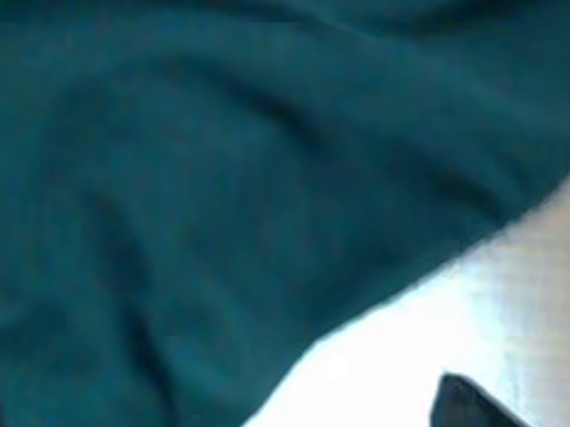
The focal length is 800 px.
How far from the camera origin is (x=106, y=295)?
0.232 metres

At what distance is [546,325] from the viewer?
0.216m

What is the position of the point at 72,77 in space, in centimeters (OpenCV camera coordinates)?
(-5.9, -3.8, 21.6)

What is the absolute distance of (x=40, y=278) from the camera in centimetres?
23.4

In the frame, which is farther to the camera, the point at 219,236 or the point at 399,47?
the point at 219,236

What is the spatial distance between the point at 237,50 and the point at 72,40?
0.047 meters

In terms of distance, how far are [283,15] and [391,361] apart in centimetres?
9.9

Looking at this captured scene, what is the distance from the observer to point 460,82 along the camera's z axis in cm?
20.1

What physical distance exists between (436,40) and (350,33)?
2.1 centimetres

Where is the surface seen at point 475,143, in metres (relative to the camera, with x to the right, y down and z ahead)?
(0.047, -0.018, 0.205)

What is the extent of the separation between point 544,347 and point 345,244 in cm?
5.8

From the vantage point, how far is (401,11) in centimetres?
19.8

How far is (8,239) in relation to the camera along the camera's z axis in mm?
233

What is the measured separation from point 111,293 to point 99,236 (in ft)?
0.056

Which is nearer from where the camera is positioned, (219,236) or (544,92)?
(544,92)

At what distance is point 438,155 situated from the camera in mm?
207

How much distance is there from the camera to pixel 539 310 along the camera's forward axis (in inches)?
8.47

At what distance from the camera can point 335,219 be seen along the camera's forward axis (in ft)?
0.706

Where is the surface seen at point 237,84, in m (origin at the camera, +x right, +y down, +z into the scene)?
(-0.013, -0.034, 0.209)

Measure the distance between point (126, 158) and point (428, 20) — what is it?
8.9cm
